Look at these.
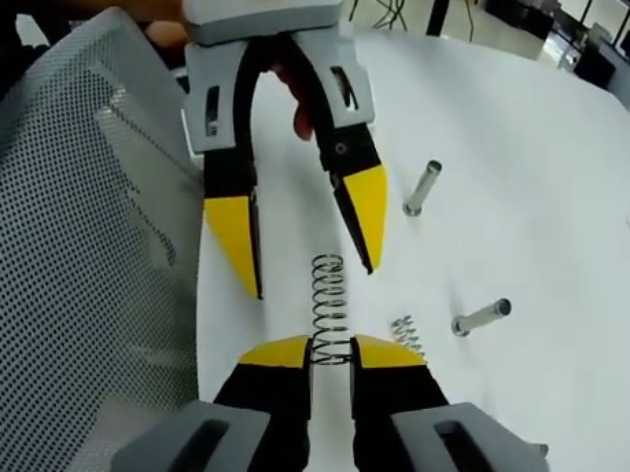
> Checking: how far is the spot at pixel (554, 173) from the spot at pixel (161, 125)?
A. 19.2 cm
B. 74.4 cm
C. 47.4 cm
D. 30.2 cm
C.
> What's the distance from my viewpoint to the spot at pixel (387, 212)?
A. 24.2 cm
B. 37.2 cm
A.
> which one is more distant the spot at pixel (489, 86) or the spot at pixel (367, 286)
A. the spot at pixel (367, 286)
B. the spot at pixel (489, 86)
B.
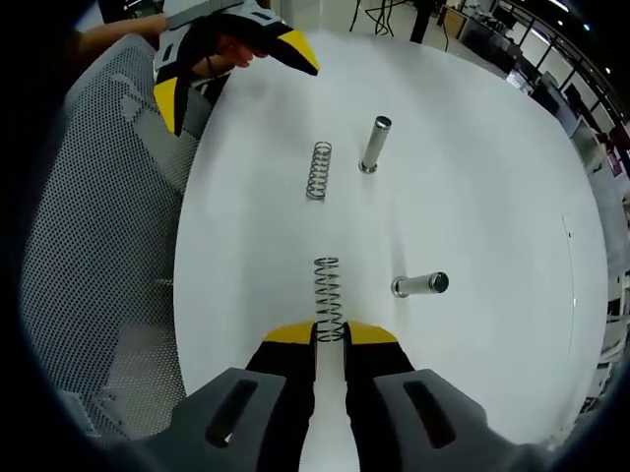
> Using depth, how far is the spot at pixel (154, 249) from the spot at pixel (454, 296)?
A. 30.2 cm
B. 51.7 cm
A.
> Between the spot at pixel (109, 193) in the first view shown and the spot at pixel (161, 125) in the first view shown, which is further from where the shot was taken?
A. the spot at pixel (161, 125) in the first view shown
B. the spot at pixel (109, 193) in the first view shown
A.
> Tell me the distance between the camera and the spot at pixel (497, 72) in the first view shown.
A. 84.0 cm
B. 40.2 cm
B.
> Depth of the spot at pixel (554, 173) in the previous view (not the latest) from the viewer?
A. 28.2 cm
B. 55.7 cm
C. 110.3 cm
A.
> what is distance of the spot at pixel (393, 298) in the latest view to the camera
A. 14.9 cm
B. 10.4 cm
A.
